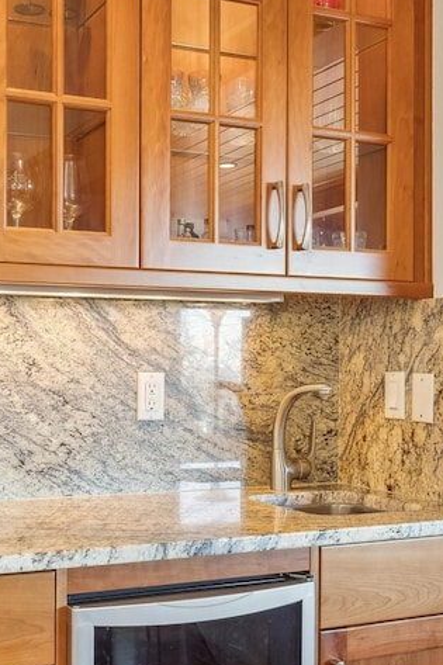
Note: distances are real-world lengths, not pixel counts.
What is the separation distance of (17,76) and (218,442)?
106cm

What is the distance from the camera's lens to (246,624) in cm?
176

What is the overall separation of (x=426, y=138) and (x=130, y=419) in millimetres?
1008

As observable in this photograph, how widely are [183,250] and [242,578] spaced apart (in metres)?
0.71

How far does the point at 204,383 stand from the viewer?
2.47 meters

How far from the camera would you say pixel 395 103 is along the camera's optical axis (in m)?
2.37

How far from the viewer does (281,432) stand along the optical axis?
8.01 ft

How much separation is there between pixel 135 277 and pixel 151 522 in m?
0.51

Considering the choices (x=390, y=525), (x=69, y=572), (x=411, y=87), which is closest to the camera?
(x=69, y=572)

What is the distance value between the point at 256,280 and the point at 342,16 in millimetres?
665

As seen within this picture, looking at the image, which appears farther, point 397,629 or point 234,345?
point 234,345

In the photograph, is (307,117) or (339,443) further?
(339,443)

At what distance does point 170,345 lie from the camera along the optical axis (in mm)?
2420

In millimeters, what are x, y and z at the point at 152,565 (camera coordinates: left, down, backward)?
(124, 420, -1679)

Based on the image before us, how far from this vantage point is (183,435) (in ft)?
7.96

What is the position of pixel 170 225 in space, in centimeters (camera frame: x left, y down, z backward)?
(11, -23, -206)

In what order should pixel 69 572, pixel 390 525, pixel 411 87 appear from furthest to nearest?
1. pixel 411 87
2. pixel 390 525
3. pixel 69 572

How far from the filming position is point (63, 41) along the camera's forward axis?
1.95 meters

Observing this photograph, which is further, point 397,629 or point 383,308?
point 383,308

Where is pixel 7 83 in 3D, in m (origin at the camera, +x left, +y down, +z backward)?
(0.43, -0.49, -1.89)

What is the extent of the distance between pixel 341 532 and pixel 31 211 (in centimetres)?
90

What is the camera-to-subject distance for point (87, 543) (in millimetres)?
1636

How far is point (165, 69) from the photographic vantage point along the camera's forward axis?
2.06 metres
